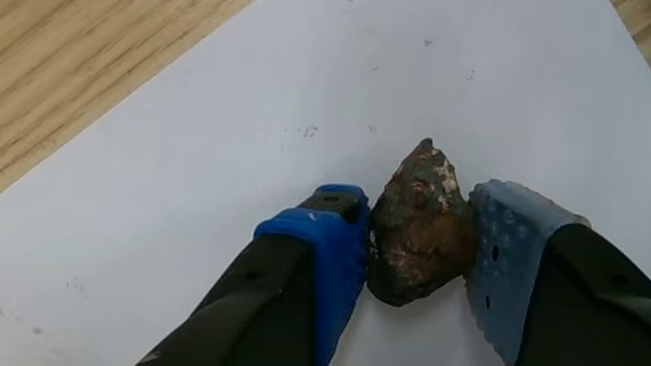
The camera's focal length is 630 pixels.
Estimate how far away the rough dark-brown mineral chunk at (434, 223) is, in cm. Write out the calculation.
True span ≈ 2.1 cm
Edges: (370, 220), (474, 225)
Span in the image = √((474 - 370)² + (225 - 220)²) = 104 px
Depth = focal length × true span / span in the image = 630 × 2.1 / 104 = 12.7 cm
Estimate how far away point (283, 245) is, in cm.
10.4
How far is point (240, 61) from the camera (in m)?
0.113
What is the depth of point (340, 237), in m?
0.112
